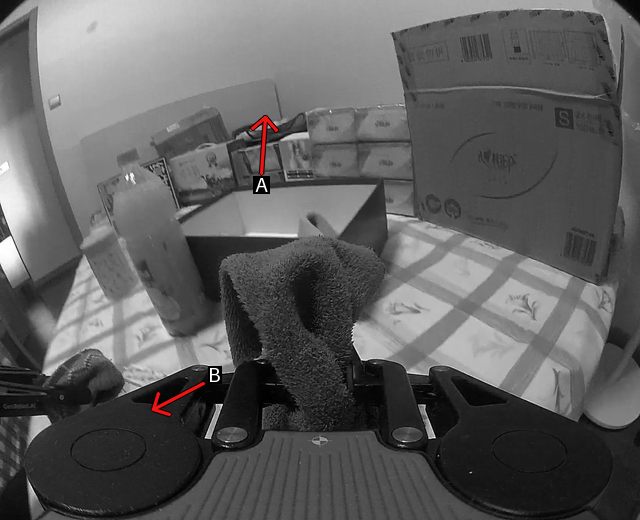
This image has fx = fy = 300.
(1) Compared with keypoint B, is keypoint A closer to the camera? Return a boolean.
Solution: False
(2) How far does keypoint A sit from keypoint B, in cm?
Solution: About 209.6 centimetres.
